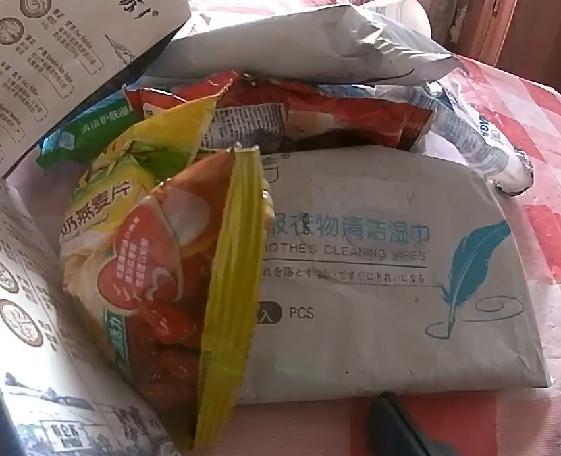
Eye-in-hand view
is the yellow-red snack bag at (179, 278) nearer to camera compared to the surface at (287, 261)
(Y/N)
Y.
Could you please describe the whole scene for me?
Several packaged items are gathered close together, including a shiny yellow and orange packet and a pale grey pack with a blue feather on it. Behind them are a red wrapper, a green packet and a plain silvery package, while printed white packaging fills the left side.
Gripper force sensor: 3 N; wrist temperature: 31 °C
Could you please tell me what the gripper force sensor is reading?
The gripper force sensor is reading 3 N.
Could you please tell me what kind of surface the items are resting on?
They are resting on a surface with a red, pink and white checked pattern.
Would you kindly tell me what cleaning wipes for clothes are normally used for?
They are normally used to wipe marks and stains off clothing.
